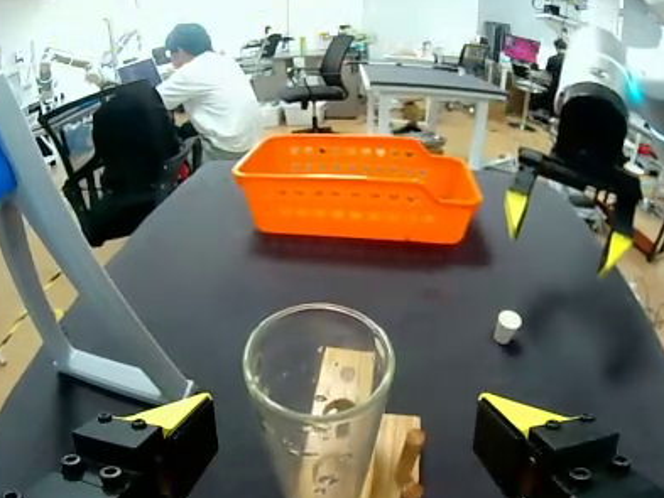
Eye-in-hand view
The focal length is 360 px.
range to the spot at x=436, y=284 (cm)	37
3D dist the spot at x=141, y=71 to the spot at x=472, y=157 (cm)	200
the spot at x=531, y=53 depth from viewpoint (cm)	389
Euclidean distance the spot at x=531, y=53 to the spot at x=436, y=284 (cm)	522
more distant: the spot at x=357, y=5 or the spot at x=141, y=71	spot at x=357, y=5
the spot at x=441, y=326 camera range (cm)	32
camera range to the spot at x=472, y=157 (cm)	186
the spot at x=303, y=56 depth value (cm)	360
